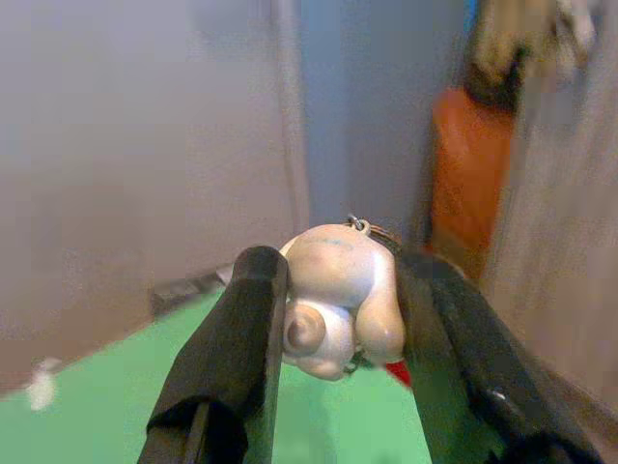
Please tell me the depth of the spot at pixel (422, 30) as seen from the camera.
81.1 cm

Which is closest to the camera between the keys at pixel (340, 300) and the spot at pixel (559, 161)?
the keys at pixel (340, 300)

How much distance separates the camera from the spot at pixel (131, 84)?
60.4 cm

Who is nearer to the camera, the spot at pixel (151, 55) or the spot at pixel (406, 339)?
the spot at pixel (406, 339)

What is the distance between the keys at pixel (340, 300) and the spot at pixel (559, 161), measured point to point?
62.5 cm

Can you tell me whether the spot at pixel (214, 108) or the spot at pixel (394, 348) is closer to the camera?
the spot at pixel (394, 348)

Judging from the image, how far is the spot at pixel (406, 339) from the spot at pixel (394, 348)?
0.4 cm

